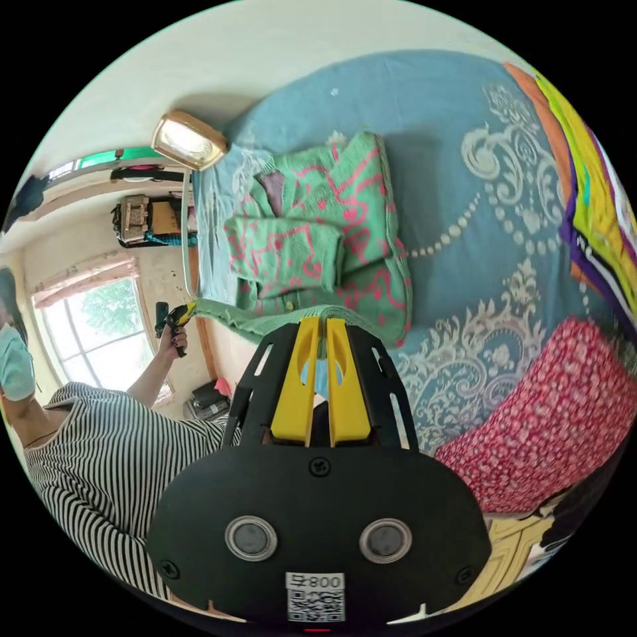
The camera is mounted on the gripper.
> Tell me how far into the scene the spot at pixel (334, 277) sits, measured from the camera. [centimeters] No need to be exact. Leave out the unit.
39
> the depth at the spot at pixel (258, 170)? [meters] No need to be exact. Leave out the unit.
0.50
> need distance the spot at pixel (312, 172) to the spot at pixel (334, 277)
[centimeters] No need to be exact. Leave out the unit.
26
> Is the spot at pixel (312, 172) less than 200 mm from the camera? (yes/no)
no
